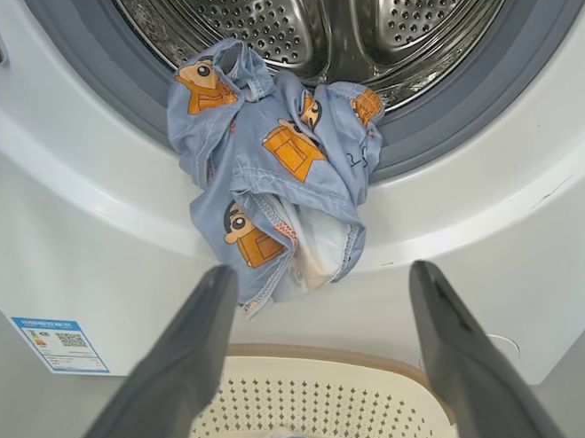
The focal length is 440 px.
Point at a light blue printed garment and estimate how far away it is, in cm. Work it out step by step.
Pixel: (275, 142)
Edges: (237, 41), (335, 280)
Span in the image = √((335 − 237)² + (280 − 41)²) = 258 px
Actual span ≈ 18.2 cm
Distance = focal length × actual span / span in the image = 440 × 18.2 / 258 = 31.0 cm
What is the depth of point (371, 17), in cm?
32.9
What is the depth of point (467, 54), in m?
0.30
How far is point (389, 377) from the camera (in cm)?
40.6
